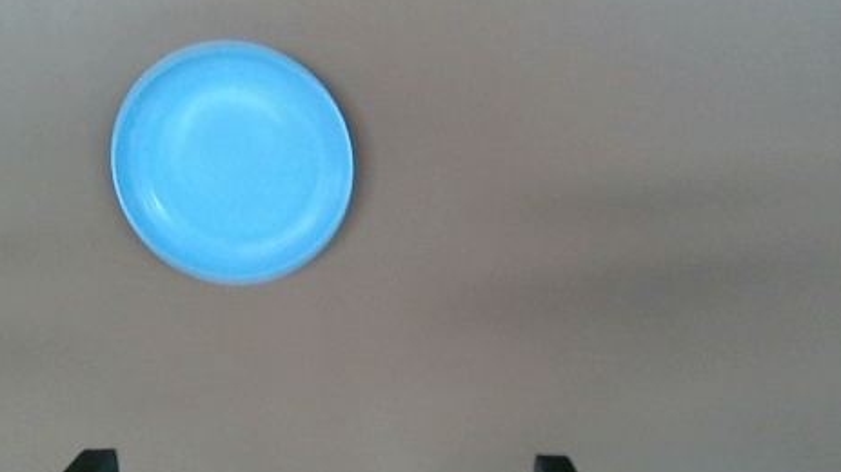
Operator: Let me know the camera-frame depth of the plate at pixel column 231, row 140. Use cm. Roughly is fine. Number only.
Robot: 60
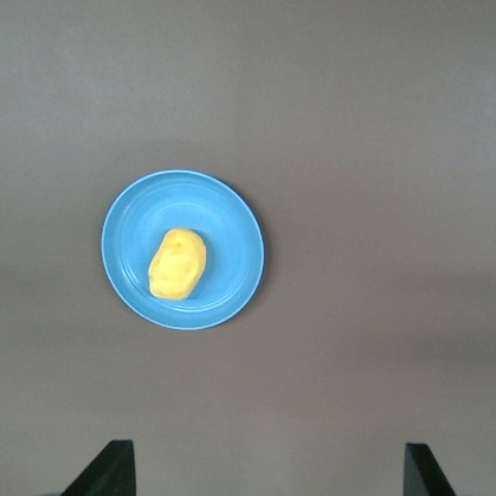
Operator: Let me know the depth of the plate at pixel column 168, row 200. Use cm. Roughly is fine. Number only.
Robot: 56
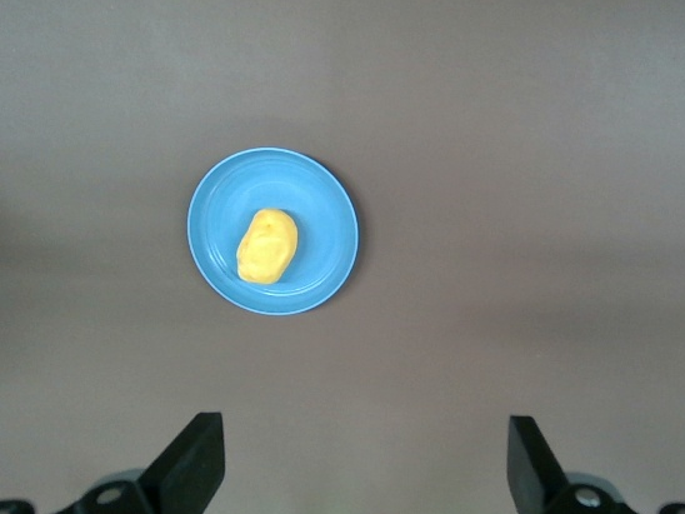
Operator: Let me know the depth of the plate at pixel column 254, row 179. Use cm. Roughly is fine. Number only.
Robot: 57
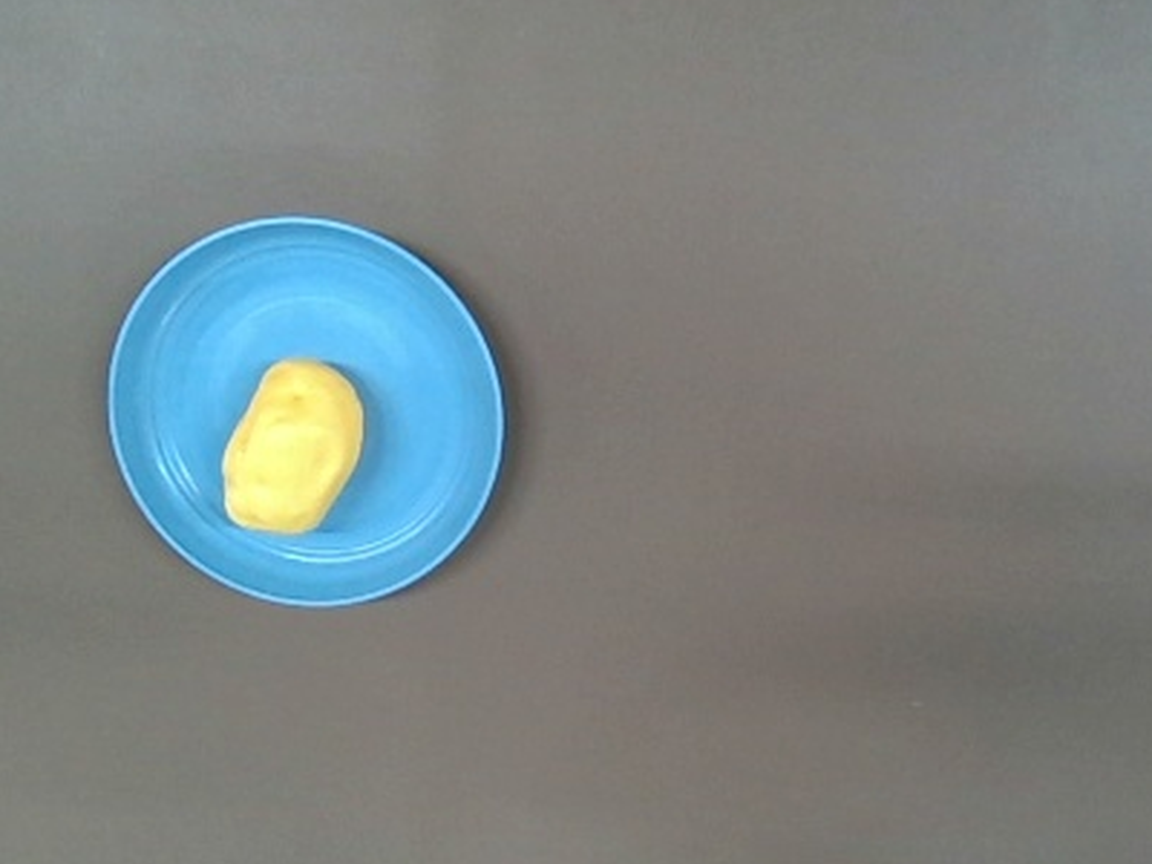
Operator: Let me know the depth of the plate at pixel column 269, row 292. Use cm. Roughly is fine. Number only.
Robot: 56
